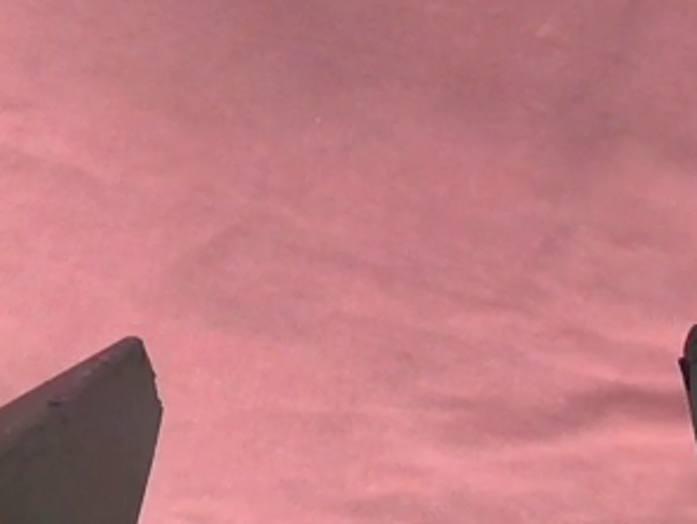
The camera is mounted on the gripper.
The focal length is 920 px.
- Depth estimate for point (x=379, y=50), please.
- Around 17.9 cm.
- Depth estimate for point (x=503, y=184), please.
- Around 18.8 cm.
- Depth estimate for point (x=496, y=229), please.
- Around 19.3 cm.
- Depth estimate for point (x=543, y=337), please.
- Around 20.4 cm.
